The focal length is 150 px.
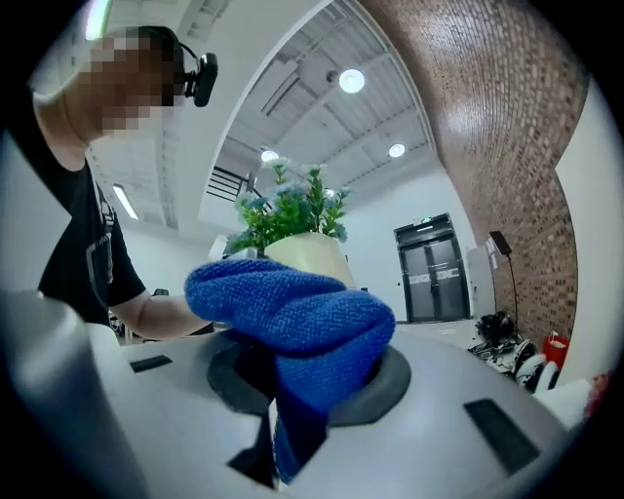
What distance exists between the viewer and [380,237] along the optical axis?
17.410ft

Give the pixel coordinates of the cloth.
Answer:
(293, 323)

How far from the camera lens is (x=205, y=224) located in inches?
104.34

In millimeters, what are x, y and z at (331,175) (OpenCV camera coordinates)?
(895, -3136, 6219)

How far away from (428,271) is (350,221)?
3699 millimetres

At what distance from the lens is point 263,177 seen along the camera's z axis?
5599mm

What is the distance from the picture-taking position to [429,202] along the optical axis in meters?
4.146

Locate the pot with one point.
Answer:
[304, 256]

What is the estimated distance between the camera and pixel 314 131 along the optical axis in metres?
4.184

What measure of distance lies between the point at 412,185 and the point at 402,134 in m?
1.894

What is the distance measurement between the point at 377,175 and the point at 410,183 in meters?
1.493

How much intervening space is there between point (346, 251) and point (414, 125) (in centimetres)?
549.2

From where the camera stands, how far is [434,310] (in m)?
3.585

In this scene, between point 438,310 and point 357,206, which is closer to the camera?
point 438,310

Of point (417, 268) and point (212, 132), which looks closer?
point (212, 132)

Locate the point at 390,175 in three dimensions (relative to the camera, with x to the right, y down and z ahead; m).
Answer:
(3.189, -2.844, 5.260)

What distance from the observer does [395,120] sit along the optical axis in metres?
3.447

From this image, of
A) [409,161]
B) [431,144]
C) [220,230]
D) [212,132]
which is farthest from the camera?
[409,161]

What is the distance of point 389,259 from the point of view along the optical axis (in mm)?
4916
